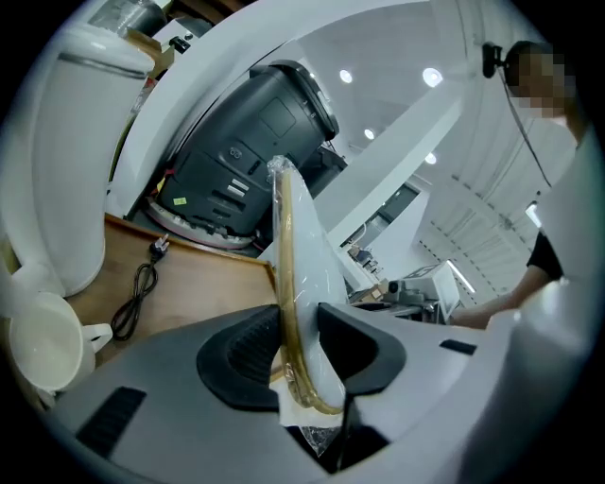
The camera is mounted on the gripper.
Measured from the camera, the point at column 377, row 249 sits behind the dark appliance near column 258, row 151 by 4.57m.
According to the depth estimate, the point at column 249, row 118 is 0.47m from the camera.
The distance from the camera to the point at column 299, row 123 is 0.58m.
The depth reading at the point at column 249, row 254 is 1.05m.
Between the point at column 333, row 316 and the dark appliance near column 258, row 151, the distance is 0.72m.
